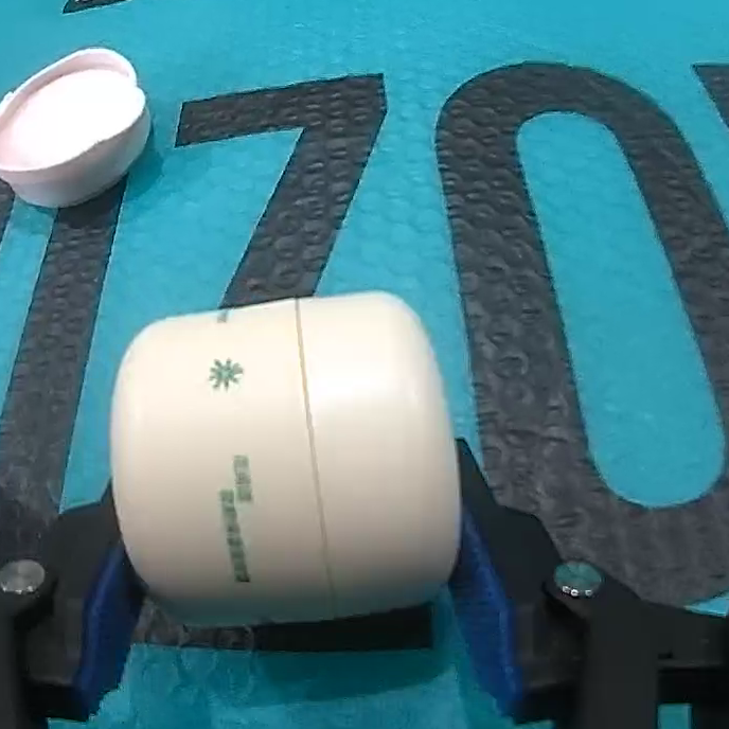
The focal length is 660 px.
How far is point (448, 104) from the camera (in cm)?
19.8
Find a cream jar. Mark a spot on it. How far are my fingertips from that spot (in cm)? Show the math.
Where the fingertips would meet: pixel (301, 459), depth ~ 12.9 cm
Cream jar: pixel (287, 460), depth ~ 8.6 cm
Ahead = object depth - fingertip depth = 8.6 - 12.9 = -4.3 cm
Right of the fingertips ~ -0.2 cm
Down from the fingertips ~ -1.2 cm
Total distance = sqrt(ahead**2 + right**2 + down**2) = sqrt((-4.3)**2 + (-0.2)**2 + (-1.2)**2) = 4.5 cm
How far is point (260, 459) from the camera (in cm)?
8.7
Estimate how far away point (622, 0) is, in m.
0.22
